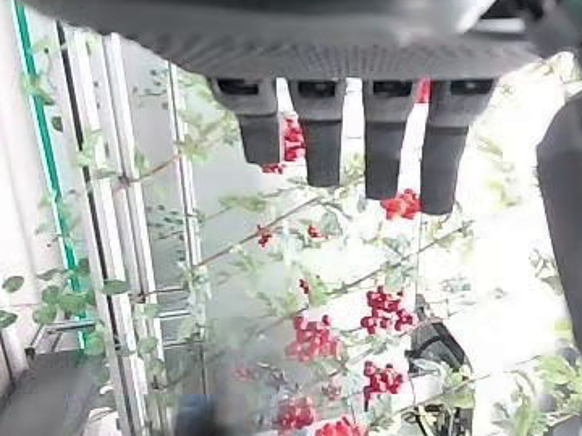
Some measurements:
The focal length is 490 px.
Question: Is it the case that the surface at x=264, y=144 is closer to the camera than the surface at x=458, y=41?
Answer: Nope.

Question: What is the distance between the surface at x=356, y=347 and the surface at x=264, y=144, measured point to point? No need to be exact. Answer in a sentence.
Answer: Measured in 3D, the distance from the surface at x=356, y=347 to the surface at x=264, y=144 is 70cm.

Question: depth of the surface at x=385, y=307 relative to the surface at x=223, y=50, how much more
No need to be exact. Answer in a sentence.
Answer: In this image, the surface at x=385, y=307 is behind the surface at x=223, y=50 by roughly 71cm.

